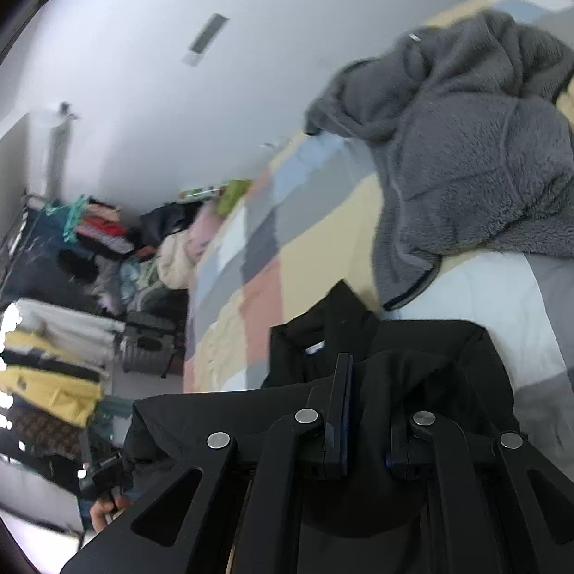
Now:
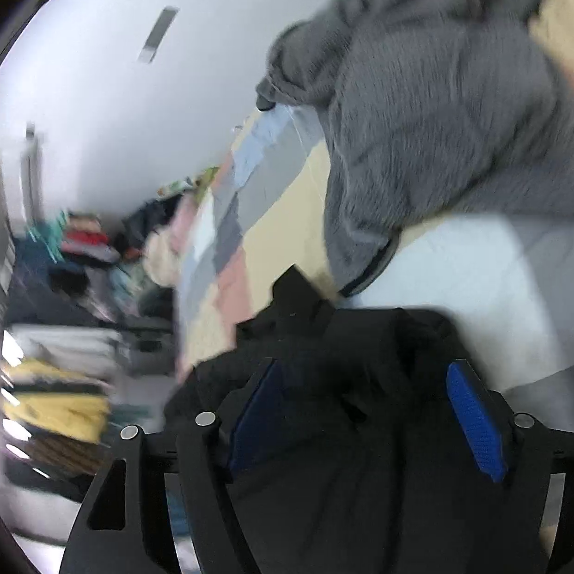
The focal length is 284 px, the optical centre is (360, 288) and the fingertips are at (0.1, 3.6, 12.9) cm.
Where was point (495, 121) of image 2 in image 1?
[530, 183]
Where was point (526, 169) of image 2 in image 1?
[546, 220]
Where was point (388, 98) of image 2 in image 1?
[451, 151]
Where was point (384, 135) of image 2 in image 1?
[444, 181]
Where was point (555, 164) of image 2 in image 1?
[568, 218]
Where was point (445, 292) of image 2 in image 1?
[475, 310]
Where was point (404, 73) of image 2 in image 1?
[465, 133]
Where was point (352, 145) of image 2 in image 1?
[410, 184]
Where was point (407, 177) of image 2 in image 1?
[456, 217]
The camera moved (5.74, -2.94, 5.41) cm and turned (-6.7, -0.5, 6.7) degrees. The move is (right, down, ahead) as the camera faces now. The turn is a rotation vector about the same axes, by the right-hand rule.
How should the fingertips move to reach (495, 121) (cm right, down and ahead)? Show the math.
Match in image 1: (530, 183)
Lens distortion: too large to triangulate
Depth by eye ~ 15.1 cm
Right of the camera ~ 9.1 cm
Down from the camera ~ -11.2 cm
Offset = (right, down, depth) - fingertips = (9.1, -11.2, 15.1) - (0.1, 3.6, 12.9) = (9.0, -14.8, 2.2) cm
Between the fingers? no
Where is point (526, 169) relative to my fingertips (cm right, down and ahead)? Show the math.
Match in image 1: (546, 220)
Lens distortion: too large to triangulate
Depth by eye ~ 17.0 cm
Right of the camera ~ 12.3 cm
Down from the camera ~ -8.8 cm
Offset = (right, down, depth) - fingertips = (12.3, -8.8, 17.0) - (0.1, 3.6, 12.9) = (12.2, -12.4, 4.1) cm
Between the fingers? no
